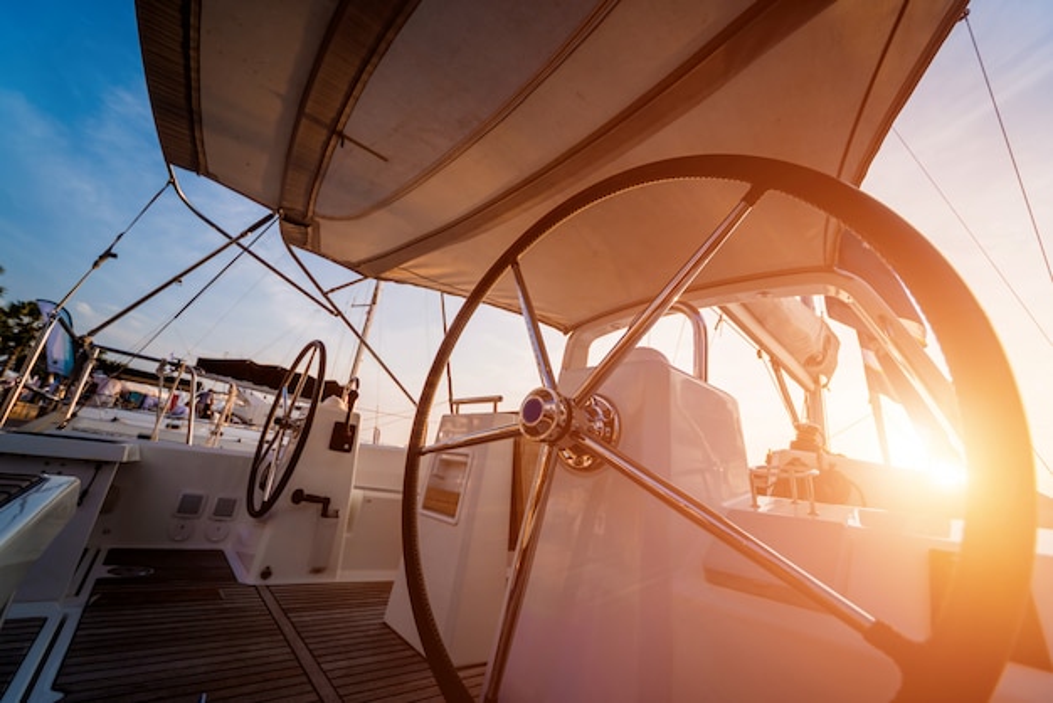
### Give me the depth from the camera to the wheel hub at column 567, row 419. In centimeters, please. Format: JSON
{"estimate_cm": 60.5}

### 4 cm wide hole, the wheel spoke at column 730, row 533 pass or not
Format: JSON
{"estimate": true}

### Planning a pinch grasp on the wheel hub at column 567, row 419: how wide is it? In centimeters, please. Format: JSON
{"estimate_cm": 8.7}

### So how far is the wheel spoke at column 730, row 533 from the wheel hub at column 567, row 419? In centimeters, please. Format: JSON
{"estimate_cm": 21.6}

